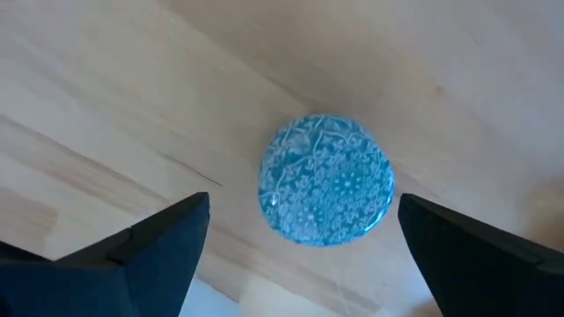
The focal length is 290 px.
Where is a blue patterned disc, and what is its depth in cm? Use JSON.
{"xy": [326, 181], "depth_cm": 11.9}
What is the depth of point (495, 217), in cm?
18.1
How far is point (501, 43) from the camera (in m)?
0.134
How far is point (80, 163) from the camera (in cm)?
16.0
